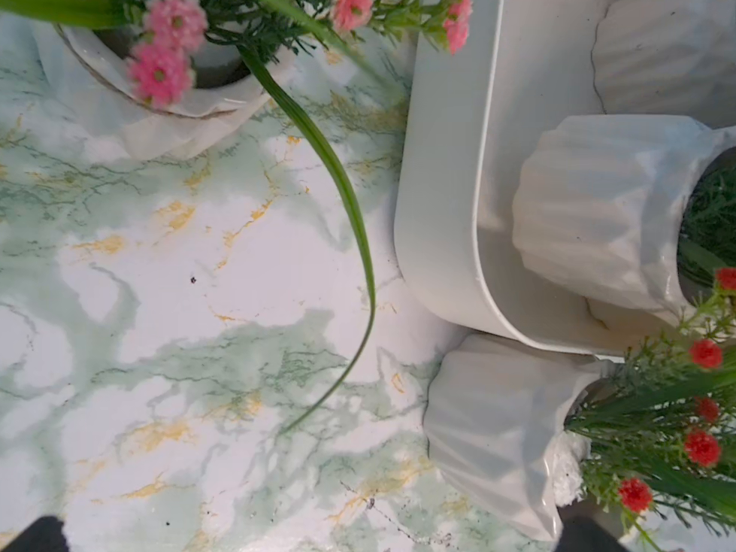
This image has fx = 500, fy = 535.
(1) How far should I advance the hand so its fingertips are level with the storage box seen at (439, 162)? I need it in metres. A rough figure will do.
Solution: About 0.16 metres along the axis.
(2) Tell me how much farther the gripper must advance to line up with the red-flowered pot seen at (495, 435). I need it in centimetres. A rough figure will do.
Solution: The red-flowered pot seen at (495, 435) is 12 centimetres ahead.
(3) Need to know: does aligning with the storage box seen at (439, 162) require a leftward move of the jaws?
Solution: No.
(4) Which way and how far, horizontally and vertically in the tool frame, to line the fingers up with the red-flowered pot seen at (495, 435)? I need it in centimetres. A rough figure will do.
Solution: The sideways and vertical offset from the gripper's axis to the red-flowered pot seen at (495, 435) is 9 centimetres to the right and 9 centimetres down.
